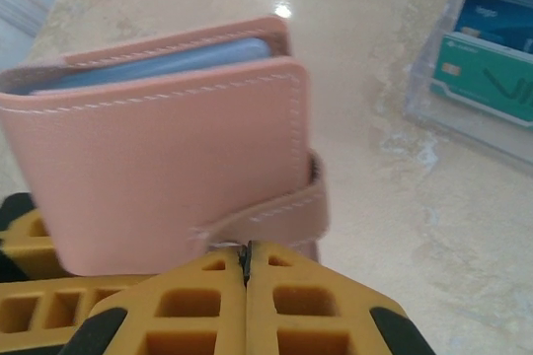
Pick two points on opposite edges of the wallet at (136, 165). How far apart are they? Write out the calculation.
Real size ~ 7.0 cm
Opposite edges: (29, 185), (308, 134)
Size in pixels = sqrt((308 - 29)**2 + (185 - 134)**2) = 284 px
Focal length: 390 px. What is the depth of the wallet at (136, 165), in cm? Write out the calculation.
Distance from the camera = focal length * real size / size in pixels = 390 * 7.0 / 284 = 9.6 cm
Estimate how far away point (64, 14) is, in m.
0.546
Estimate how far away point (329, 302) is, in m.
0.069
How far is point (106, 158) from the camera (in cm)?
9.0
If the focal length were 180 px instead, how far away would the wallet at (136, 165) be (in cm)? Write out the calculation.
Distance from the camera = focal length * real size / size in pixels = 180 * 7.0 / 284 = 4.4 cm
